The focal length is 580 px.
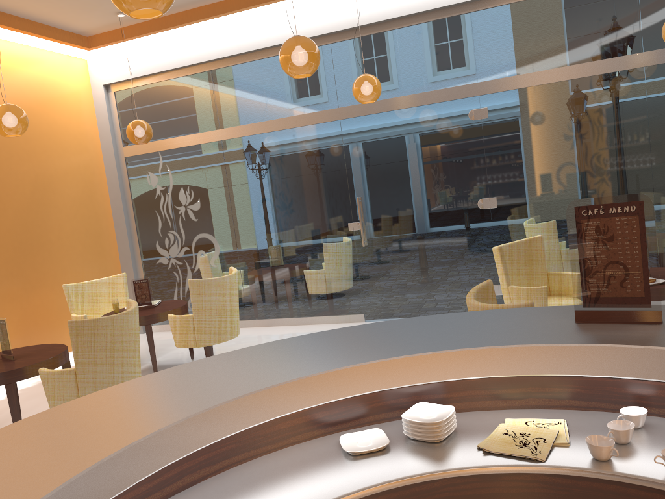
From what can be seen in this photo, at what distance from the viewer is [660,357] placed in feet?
5.24

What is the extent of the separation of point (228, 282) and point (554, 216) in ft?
11.8

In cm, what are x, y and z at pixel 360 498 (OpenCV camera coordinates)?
(8, 68, 158)

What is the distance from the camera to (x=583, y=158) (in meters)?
6.13

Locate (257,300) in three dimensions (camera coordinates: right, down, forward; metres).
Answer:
(-1.00, 0.68, 7.64)

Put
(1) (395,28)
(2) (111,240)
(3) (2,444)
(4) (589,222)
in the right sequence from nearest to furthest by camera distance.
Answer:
(3) (2,444) < (4) (589,222) < (1) (395,28) < (2) (111,240)

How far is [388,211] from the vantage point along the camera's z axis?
22.6 ft

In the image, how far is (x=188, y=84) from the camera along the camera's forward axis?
755 cm

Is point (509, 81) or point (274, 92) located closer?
point (509, 81)

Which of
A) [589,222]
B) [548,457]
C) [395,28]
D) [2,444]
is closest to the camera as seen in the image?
[2,444]

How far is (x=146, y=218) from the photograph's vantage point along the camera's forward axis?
8.04m

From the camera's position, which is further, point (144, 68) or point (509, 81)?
point (144, 68)

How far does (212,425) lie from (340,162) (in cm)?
567

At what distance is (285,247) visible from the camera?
7.41 metres

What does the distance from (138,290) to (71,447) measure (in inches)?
192

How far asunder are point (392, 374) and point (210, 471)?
64cm

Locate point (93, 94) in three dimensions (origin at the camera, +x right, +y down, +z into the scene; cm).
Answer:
(-330, -214, 795)

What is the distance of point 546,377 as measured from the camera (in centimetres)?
194

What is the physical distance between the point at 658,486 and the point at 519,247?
13.1 feet

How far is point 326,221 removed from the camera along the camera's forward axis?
7175 millimetres

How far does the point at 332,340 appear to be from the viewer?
6.96 ft

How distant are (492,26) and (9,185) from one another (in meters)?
5.69

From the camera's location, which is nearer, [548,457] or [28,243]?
[548,457]
